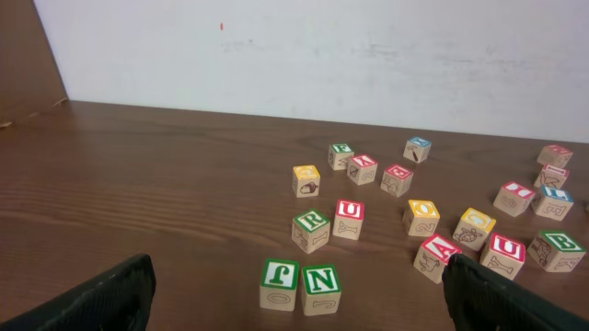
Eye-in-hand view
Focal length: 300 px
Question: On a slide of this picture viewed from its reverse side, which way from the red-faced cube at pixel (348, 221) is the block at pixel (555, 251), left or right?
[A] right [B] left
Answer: [B] left

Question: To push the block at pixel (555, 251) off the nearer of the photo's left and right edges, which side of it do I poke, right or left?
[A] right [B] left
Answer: [B] left

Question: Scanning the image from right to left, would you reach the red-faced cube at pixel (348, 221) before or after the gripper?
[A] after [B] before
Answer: [B] before

